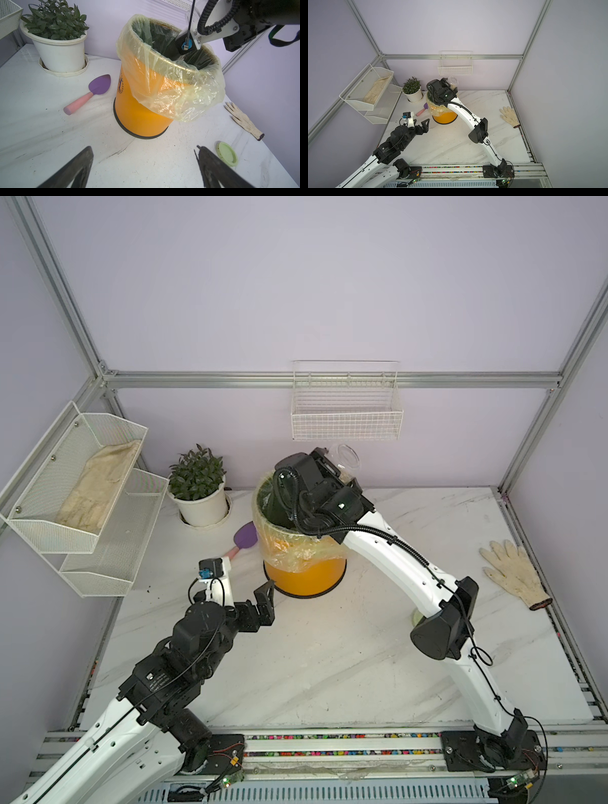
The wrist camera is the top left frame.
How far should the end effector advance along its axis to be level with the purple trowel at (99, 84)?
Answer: 32.5 centimetres.
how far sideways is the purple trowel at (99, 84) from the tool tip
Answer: Left: 19.2 centimetres.
